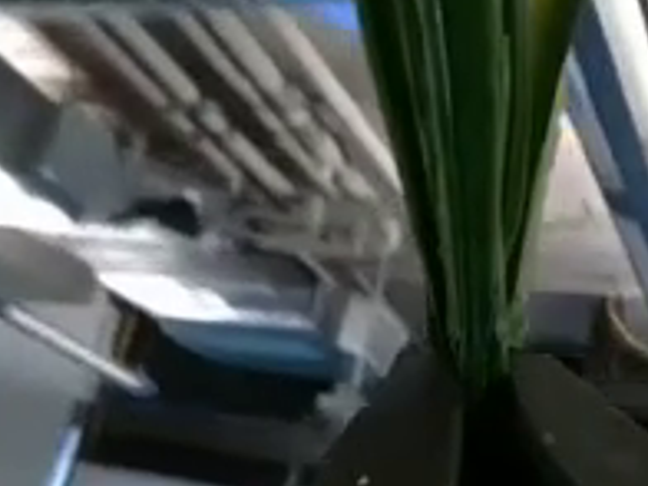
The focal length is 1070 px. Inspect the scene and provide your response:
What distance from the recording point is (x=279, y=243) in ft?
14.422

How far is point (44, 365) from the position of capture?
4.800m

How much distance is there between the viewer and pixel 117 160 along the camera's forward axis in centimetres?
399.8

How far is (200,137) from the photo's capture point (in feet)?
12.975

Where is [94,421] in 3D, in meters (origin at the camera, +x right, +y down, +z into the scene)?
(-1.013, 0.791, 4.831)

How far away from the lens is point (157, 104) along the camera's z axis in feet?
12.531

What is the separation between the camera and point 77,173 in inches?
150.93

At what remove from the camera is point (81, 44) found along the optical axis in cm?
356.7

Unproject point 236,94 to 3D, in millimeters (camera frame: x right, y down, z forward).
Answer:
(-297, -514, 3711)

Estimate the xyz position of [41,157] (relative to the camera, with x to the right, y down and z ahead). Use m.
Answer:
(-0.968, -0.297, 3.736)

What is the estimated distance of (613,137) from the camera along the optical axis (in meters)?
2.446

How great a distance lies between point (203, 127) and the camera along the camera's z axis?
390.8cm
